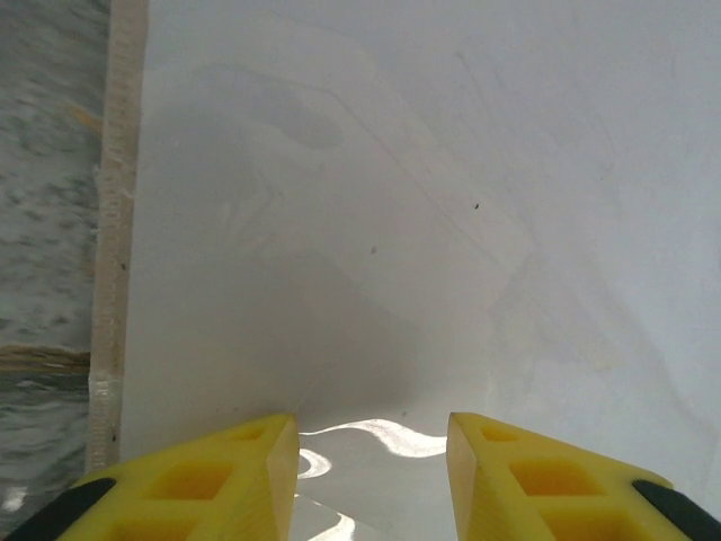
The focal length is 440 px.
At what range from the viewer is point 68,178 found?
7.0 cm

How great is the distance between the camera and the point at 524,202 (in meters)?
0.103

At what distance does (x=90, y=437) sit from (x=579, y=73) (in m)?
0.128

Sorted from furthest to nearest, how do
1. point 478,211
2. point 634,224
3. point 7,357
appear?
point 634,224 → point 478,211 → point 7,357

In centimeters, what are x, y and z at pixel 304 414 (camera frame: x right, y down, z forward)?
(-1.3, 3.0, 9.1)

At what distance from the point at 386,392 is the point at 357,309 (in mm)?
21

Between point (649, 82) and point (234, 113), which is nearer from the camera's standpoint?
point (234, 113)

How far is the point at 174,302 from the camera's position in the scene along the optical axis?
0.079 metres

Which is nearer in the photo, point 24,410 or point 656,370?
point 24,410

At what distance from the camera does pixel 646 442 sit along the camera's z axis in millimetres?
139

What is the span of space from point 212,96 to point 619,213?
0.103 meters

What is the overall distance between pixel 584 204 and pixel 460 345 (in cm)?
4.8

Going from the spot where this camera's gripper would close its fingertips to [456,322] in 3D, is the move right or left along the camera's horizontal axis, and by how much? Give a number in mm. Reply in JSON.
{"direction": "right", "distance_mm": 19}

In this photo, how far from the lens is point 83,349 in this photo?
0.075 meters

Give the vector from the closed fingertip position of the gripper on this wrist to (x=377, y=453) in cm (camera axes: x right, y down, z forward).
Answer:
(0.1, 0.6, 0.7)

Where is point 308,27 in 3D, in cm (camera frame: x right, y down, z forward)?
(-1.0, -4.4, 7.9)

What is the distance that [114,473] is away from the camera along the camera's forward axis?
0.065 m

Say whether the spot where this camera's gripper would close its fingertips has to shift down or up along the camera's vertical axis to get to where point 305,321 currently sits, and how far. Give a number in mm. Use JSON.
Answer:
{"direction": "up", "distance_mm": 25}

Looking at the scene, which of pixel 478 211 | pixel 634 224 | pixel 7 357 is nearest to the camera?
pixel 7 357

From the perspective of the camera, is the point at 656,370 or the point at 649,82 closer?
the point at 649,82

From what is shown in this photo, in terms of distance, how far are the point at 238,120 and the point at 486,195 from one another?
2.13 inches

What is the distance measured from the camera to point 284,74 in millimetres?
78

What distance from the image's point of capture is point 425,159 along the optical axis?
9.0cm

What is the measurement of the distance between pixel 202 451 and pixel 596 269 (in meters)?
0.103

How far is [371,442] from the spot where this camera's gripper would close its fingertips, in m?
0.006

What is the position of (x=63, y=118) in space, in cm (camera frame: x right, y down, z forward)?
(-4.8, -2.4, 6.9)

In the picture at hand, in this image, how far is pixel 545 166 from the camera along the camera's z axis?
0.104 metres
